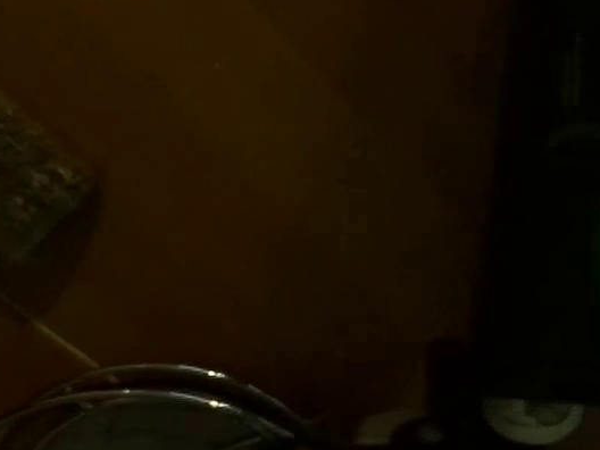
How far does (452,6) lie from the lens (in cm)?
27.6

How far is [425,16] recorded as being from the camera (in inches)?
10.96

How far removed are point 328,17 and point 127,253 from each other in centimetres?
11.8

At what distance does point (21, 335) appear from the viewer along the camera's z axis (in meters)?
0.348

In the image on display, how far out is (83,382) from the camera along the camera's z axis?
0.352m

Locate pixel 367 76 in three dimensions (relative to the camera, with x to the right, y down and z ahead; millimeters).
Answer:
(24, -51, 289)

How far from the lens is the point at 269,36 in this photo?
0.937 feet

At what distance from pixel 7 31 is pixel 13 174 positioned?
0.047 meters

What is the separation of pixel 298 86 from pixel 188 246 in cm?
7.6

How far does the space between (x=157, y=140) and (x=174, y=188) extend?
19 millimetres

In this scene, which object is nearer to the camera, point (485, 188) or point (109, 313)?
point (485, 188)

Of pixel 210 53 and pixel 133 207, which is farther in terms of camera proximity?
pixel 133 207

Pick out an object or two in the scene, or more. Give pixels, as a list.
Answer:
- remote control [581, 166]

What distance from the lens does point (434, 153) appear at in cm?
30.0

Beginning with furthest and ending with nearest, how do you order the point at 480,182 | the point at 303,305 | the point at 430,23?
the point at 303,305
the point at 480,182
the point at 430,23

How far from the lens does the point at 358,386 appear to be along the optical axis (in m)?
0.350

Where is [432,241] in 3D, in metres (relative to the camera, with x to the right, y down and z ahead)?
(0.051, 0.006, 0.317)

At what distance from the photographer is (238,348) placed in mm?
345
